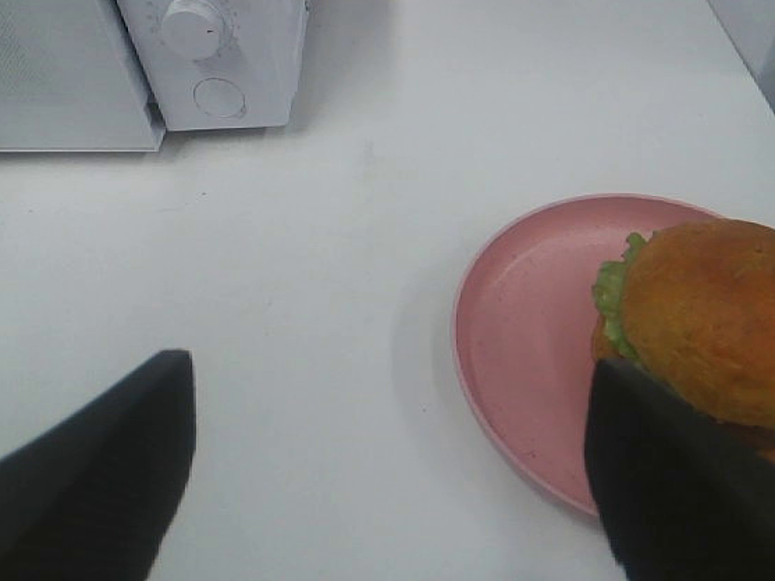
EE-frame vertical error the microwave located at (x=214, y=13): up by 1.5 inches
the microwave located at (x=214, y=13) horizontal side vs hand: left
the microwave located at (x=214, y=13) distance along gripper axis: 14.0 inches
